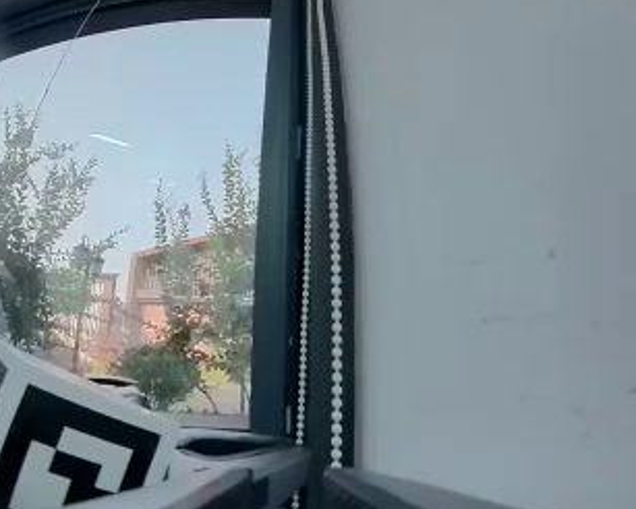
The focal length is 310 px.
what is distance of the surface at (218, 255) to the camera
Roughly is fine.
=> About 47 cm
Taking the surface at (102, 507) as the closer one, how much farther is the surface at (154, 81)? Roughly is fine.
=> About 45 cm
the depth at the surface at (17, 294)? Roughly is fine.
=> About 42 cm
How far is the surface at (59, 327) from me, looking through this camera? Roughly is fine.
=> About 42 cm
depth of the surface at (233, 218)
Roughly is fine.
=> About 48 cm
